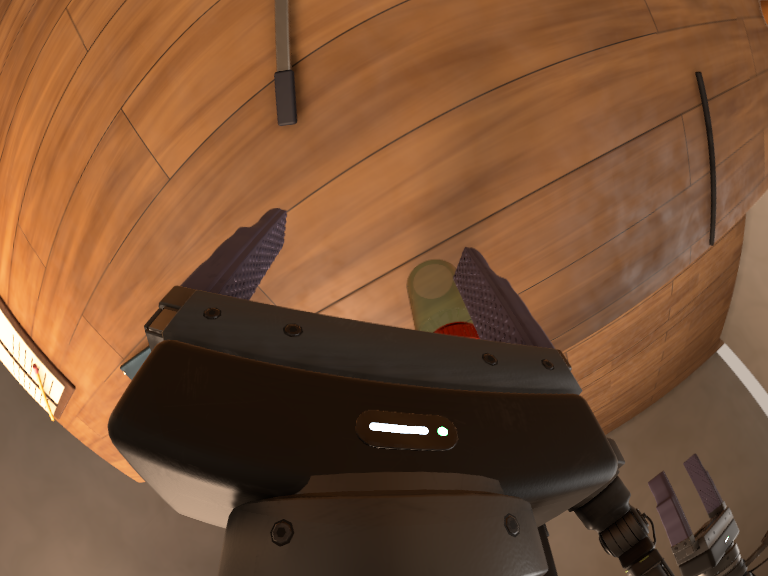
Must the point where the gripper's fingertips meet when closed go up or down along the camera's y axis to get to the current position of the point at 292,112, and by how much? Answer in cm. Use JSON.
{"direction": "up", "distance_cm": 13.5}

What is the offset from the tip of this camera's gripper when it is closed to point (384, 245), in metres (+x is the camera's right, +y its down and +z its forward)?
(0.006, -0.020, 0.143)

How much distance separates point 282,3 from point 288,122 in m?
0.125

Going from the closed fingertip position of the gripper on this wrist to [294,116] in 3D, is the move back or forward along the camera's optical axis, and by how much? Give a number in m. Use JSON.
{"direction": "forward", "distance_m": 0.057}

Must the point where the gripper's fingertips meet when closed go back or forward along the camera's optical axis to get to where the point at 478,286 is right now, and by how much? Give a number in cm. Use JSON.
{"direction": "back", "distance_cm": 2.8}

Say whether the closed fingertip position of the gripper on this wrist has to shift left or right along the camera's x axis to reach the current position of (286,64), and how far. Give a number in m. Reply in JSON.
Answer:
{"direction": "left", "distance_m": 0.083}

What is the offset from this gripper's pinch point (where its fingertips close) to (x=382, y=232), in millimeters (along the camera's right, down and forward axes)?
(4, -33, 135)

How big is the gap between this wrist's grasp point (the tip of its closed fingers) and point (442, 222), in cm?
15.4

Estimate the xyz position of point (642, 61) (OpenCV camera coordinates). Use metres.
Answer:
(0.319, -0.280, 0.198)

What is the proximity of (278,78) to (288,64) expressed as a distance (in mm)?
16

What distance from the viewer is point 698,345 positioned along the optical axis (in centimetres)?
171.7

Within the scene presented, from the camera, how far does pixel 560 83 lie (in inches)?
9.10

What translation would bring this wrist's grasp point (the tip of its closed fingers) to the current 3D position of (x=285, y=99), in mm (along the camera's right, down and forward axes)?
(-84, -146, 47)

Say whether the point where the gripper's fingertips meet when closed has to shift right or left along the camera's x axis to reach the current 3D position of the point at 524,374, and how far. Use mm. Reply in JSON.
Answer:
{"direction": "right", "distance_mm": 43}

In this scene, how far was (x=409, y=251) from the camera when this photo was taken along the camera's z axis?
332 millimetres

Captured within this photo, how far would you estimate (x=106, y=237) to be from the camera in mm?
293

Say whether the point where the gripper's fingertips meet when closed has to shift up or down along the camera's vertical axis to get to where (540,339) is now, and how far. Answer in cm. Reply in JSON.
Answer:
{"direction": "down", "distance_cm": 4.7}

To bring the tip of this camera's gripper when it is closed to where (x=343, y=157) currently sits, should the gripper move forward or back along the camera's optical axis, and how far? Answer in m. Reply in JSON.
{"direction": "forward", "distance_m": 0.091}

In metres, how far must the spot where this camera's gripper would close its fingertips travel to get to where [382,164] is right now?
0.136
